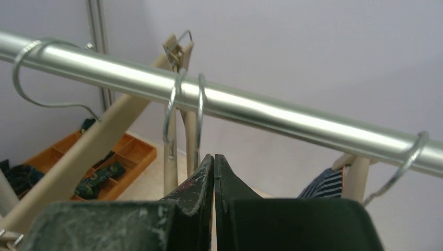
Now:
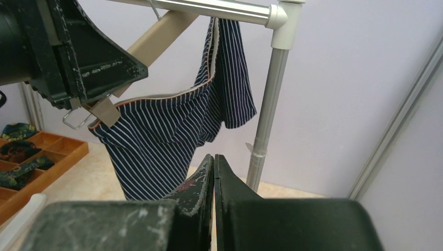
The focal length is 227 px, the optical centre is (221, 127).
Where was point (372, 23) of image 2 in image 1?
out of view
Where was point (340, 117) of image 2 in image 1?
out of view
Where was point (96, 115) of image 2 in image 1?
moved
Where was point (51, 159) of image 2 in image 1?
[123, 166]
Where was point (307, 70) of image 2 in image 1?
out of view
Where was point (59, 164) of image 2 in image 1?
[130, 174]
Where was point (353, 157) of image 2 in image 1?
out of view
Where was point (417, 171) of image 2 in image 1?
out of view
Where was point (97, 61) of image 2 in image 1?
moved
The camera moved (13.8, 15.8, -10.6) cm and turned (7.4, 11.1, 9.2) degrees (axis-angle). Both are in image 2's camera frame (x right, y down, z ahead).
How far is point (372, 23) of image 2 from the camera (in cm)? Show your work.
Match in image 1: out of view, so can't triangulate
Depth by eye ≈ 57.2 cm
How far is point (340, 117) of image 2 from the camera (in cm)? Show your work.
Match in image 1: out of view, so can't triangulate
Depth by eye ≈ 69.5 cm
